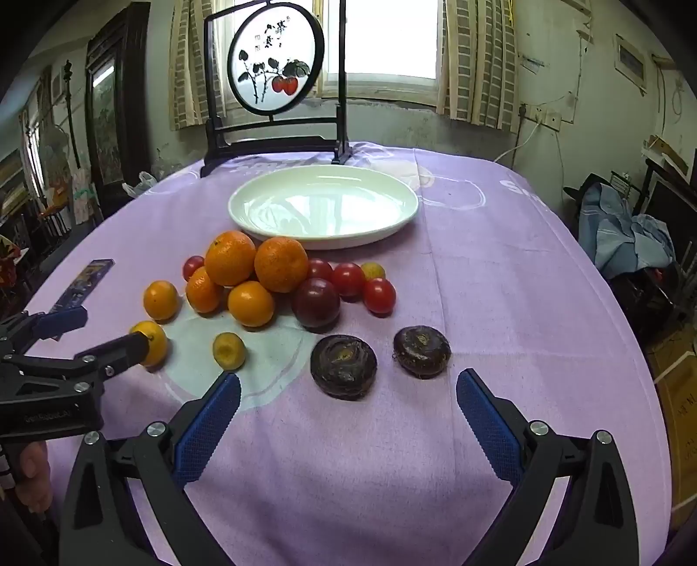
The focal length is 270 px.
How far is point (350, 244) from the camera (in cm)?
26.7
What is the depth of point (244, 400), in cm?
16.4
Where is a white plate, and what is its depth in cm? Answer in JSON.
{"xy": [327, 207], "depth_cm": 36.5}
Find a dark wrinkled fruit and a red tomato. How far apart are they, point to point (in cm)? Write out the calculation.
Dark wrinkled fruit: at (342, 362), depth ≈ 16.6 cm
Red tomato: at (378, 291), depth ≈ 21.4 cm
Gap across the image ≈ 5.3 cm
Depth gap = 21.4 − 16.6 = 4.8 cm
Total distance = √(gap across the image² + depth gap²) = √(5.3² + 4.8²) = 7.2 cm
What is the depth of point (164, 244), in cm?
31.2
